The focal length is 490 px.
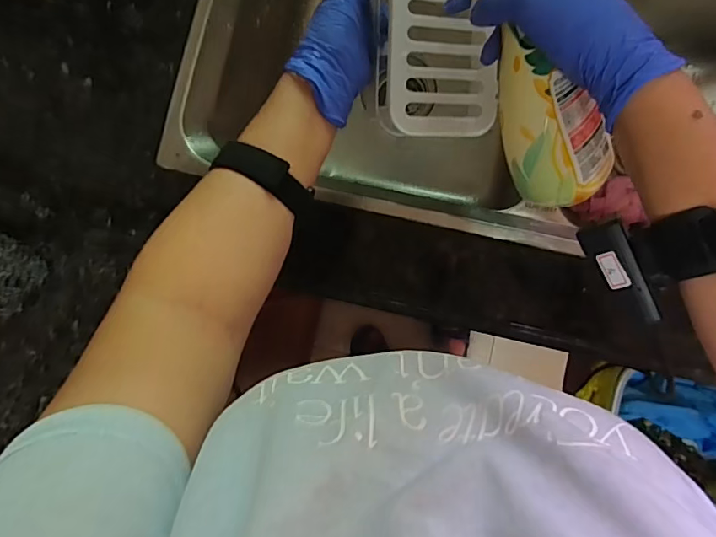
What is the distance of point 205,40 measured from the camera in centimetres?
52.5

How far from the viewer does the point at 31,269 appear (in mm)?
525

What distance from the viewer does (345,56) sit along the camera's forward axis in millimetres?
377

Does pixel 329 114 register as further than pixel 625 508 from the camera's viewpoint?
Yes

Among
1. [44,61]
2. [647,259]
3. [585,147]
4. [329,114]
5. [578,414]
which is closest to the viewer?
[578,414]

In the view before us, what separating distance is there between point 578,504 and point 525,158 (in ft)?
0.730

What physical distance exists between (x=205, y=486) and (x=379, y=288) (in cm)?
31.2

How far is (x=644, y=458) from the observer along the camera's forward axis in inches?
8.91

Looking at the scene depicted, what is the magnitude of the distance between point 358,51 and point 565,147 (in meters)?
0.184

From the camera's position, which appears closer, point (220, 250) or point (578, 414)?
point (578, 414)

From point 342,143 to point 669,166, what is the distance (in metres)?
0.512

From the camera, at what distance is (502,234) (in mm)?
481

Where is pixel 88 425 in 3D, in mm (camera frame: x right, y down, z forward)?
(-108, 62, 221)

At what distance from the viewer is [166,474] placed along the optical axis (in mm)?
219

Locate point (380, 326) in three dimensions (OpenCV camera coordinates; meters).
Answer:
(0.065, 0.139, 1.266)

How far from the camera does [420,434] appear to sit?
0.735ft

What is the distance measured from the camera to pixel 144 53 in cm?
53.1

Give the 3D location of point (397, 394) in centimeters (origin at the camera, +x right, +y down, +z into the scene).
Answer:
(2.0, 5.7, 23.6)

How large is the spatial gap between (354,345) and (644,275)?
1.013 m

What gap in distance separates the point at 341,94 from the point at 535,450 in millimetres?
288

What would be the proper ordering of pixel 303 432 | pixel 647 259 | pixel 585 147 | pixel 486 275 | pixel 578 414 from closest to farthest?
pixel 303 432, pixel 578 414, pixel 647 259, pixel 585 147, pixel 486 275

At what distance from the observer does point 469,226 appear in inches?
19.06
